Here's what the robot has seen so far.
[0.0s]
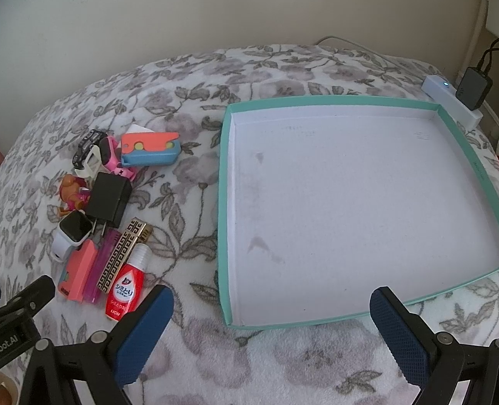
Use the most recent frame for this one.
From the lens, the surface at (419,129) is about 24.2 cm away.
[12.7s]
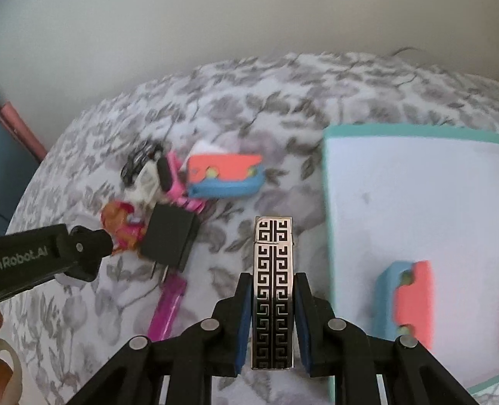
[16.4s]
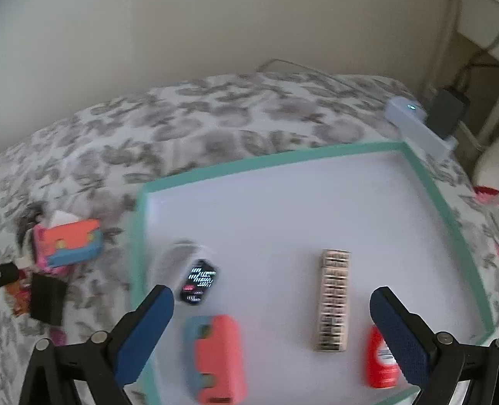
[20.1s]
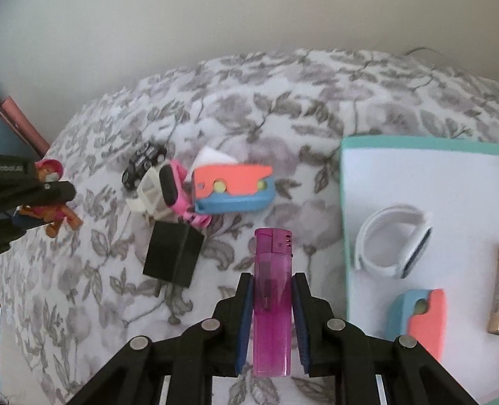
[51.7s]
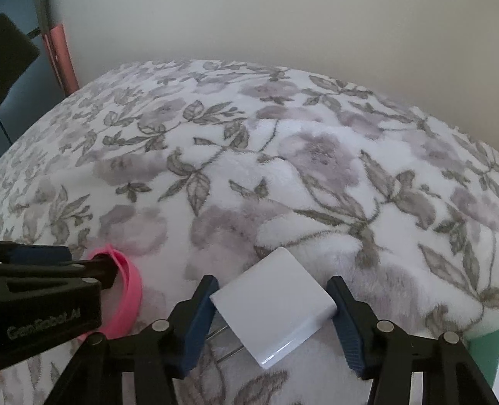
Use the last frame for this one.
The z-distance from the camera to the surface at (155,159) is 18.6 cm.
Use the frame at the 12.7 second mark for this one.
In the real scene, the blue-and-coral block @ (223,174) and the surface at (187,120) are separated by 16.0 cm, point to point.
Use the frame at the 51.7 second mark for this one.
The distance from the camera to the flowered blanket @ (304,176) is 16.4 cm.
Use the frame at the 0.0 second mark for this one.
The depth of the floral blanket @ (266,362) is 14.7 cm.
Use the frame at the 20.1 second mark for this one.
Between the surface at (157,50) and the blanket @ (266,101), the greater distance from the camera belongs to the surface at (157,50).
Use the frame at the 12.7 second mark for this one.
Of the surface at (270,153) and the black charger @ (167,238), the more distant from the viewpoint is the surface at (270,153).
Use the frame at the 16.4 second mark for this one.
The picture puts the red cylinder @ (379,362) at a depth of 12.1 cm.
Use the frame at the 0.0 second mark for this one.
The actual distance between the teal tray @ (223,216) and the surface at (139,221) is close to 9.0 cm.
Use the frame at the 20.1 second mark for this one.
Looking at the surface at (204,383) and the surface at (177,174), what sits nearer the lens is the surface at (204,383).
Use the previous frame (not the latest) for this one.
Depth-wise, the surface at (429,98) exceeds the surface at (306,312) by 14.1 cm.
